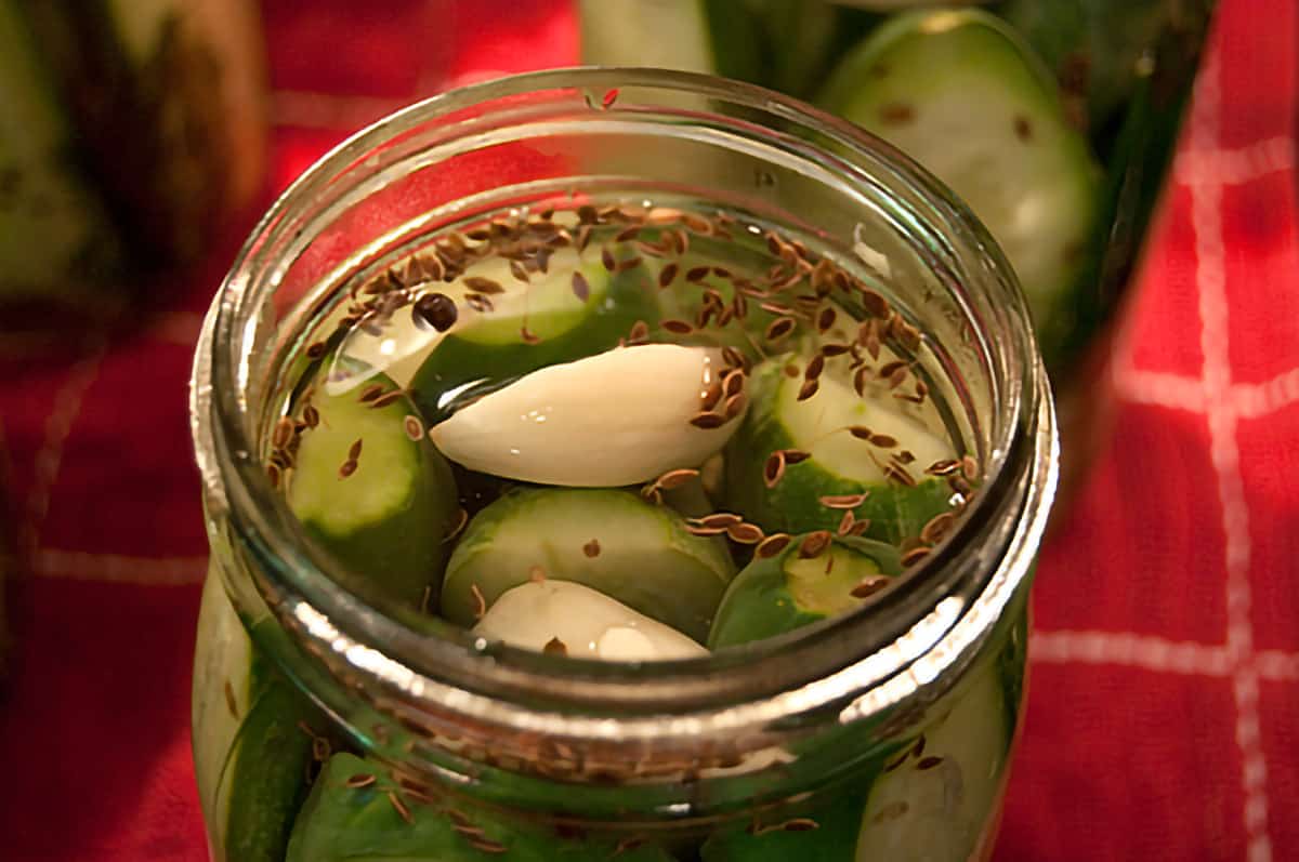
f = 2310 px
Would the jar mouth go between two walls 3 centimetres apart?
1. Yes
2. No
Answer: 2
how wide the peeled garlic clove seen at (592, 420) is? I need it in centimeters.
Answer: 1.2 centimetres
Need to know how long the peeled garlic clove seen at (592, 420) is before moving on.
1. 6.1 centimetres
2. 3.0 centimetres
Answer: 2
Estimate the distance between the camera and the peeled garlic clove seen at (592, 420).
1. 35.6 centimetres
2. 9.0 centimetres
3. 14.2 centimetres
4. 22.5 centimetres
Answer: 4
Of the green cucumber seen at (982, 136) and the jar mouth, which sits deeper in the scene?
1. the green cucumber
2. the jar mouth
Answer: 1
